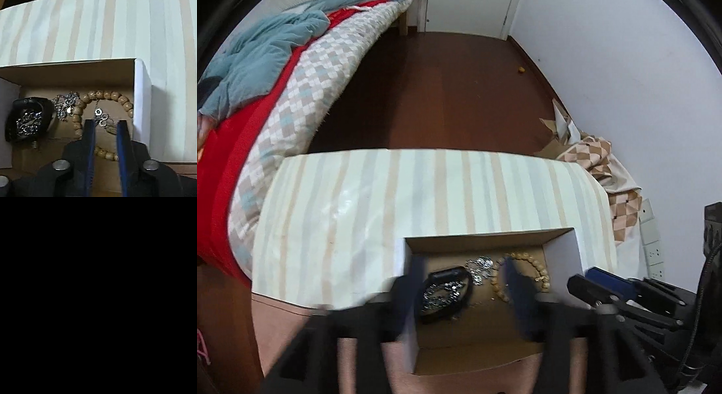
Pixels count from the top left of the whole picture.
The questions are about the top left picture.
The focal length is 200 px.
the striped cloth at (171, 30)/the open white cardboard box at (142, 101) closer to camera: the open white cardboard box
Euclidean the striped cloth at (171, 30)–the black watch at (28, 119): 19.4 cm
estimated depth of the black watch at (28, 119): 22.9 cm
